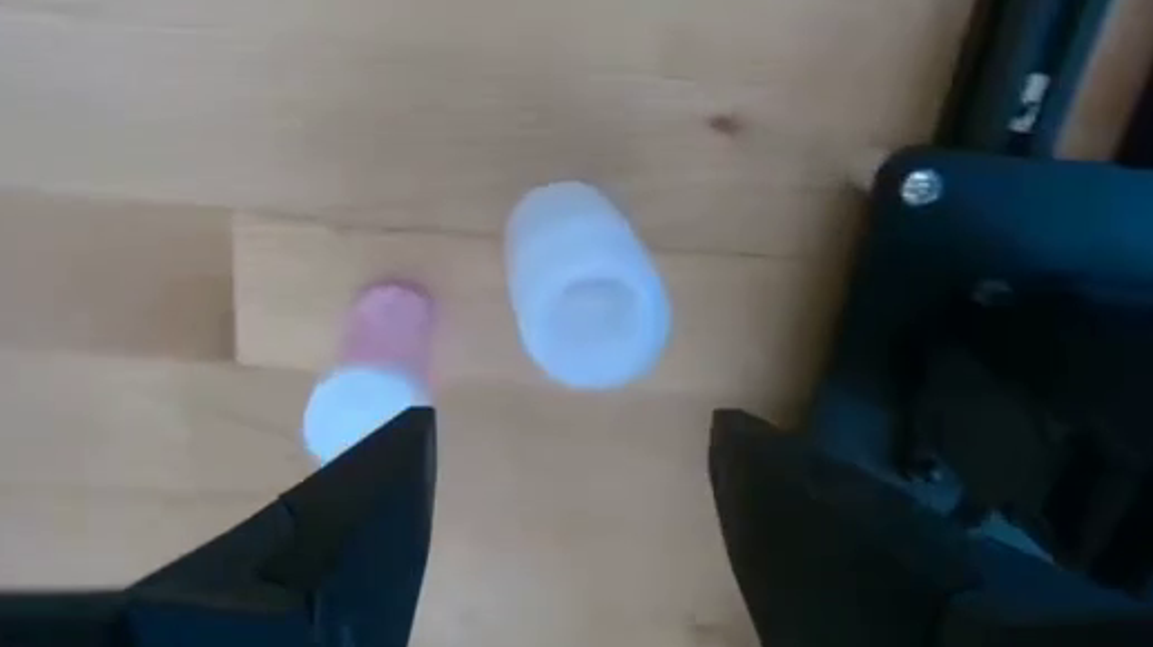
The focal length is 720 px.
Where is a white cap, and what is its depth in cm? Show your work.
Position in the image: (362, 393)
Edges: (303, 432), (404, 375)
Apparent span = sqrt((404 - 303)^2 + (432 - 375)^2) = 116 px
Real span ≈ 2.5 cm
Depth = focal length * real span / apparent span = 720 * 2.5 / 116 = 15.5 cm
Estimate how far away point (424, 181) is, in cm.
19.8
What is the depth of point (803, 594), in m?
0.083
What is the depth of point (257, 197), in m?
0.197
